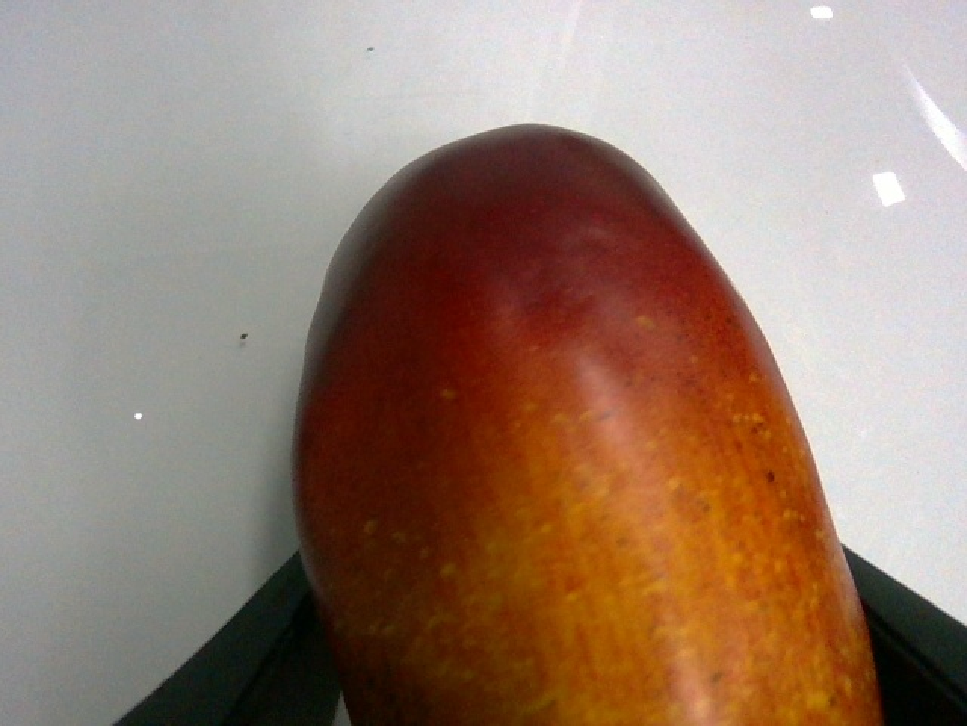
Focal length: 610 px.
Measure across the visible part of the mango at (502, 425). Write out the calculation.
Physical size: about 5.7 cm
Opposite edges: (296, 425), (800, 425)
Size in the image = 800 - 296 = 504 px
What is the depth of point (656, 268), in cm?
6.7
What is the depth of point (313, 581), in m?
0.069
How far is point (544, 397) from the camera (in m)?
0.060
